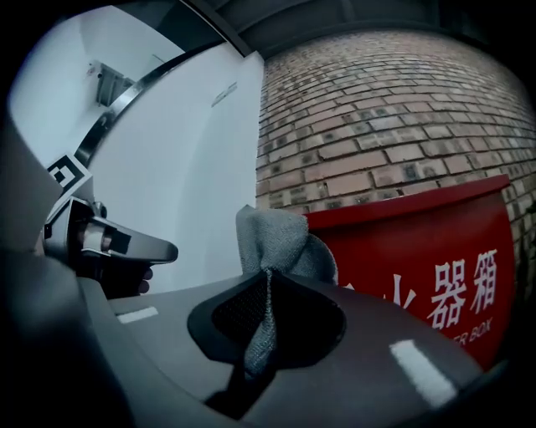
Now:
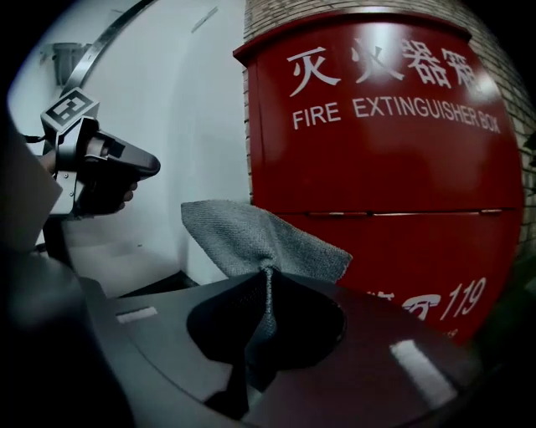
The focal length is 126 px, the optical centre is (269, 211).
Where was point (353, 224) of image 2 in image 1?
moved
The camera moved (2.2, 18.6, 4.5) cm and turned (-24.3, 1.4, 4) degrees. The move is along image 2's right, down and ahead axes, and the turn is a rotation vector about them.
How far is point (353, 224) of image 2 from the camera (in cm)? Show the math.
Match in image 1: it moved, so can't triangulate
Depth by eye: about 8.8 cm
